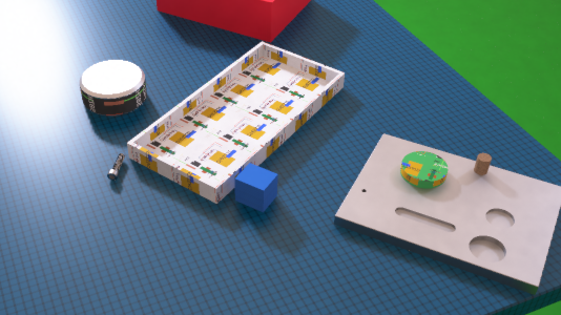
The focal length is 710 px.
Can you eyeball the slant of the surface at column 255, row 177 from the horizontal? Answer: 0 degrees.
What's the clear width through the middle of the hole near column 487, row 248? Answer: 4 centimetres.
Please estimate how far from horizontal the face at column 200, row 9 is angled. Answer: 90 degrees.
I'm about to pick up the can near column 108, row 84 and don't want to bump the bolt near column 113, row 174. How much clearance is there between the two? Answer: 8 centimetres.
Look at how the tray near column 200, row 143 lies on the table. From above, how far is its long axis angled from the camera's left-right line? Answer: 56 degrees.
